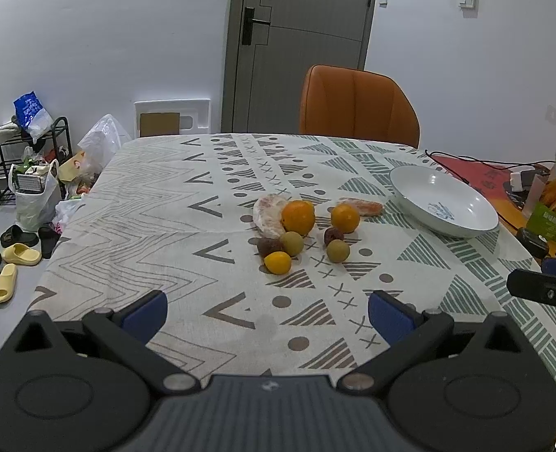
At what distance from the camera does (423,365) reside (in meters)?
0.062

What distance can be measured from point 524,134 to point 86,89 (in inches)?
85.00

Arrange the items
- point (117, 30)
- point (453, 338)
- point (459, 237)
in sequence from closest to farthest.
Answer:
point (453, 338) < point (459, 237) < point (117, 30)

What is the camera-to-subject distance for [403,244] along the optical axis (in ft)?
1.250

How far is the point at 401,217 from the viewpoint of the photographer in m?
0.434

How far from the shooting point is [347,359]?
233mm

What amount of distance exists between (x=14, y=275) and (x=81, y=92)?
1.113m

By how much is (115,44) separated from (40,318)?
1852 mm

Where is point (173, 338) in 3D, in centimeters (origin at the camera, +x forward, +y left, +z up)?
(22.8, 8.5, -9.2)

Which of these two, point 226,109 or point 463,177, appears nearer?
point 463,177

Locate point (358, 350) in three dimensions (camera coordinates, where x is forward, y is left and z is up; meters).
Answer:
(0.241, -0.069, -0.107)

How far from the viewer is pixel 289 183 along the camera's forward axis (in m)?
0.471

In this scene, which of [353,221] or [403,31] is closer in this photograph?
[353,221]

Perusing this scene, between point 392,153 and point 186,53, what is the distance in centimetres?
140.2

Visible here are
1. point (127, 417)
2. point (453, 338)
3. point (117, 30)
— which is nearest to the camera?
point (127, 417)

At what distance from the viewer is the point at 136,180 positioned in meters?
0.437

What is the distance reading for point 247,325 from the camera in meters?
0.252

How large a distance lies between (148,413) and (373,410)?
0.044m

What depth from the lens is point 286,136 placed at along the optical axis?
0.661m

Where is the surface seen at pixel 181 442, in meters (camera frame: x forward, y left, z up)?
(0.041, 0.016, -0.038)

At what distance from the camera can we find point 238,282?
29.4 cm

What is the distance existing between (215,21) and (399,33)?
3.388 feet

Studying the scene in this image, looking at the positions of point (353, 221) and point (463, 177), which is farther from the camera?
point (463, 177)
